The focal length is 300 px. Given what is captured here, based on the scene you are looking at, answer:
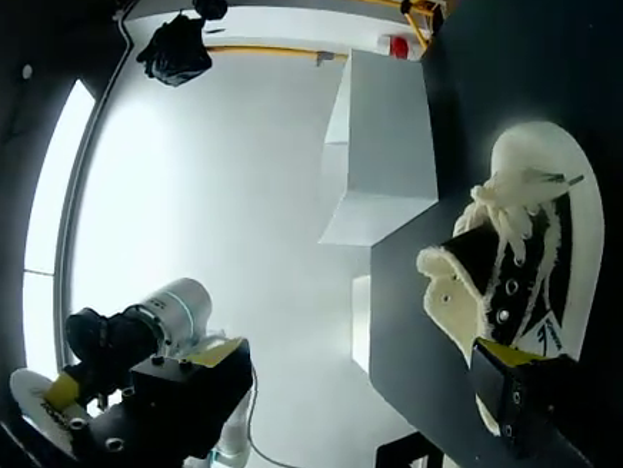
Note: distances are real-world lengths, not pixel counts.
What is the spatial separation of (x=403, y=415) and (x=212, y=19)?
222.8 centimetres

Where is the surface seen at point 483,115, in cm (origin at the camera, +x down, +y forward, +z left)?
(-14.7, 30.1, -20.3)

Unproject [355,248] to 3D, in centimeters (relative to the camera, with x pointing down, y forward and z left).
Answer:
(8.0, 167.5, -24.3)

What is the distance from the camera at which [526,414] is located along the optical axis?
0.053 metres

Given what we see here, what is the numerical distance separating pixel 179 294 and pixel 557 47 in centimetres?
58.7

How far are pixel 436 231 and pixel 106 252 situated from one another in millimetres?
1921

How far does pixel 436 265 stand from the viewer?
0.199 meters

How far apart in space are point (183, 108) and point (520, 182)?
6.820 feet

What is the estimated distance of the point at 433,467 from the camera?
4.470 feet

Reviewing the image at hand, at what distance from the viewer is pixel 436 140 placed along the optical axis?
1.416 feet

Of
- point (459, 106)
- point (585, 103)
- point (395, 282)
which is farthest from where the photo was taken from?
point (395, 282)

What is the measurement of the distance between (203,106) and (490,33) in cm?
188.4

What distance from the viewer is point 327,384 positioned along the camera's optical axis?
60.24 inches

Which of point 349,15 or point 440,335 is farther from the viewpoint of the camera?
point 349,15

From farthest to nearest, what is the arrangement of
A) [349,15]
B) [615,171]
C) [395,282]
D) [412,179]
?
[349,15], [395,282], [412,179], [615,171]

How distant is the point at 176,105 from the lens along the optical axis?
1782mm

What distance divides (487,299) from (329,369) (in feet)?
5.149

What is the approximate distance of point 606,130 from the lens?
0.129 metres

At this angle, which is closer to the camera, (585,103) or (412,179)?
(585,103)

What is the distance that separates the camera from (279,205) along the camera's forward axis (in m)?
1.694

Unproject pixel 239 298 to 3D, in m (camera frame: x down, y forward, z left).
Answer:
(0.346, 1.595, 0.402)

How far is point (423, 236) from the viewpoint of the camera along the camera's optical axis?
0.468 m

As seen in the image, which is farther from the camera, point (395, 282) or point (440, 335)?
point (395, 282)
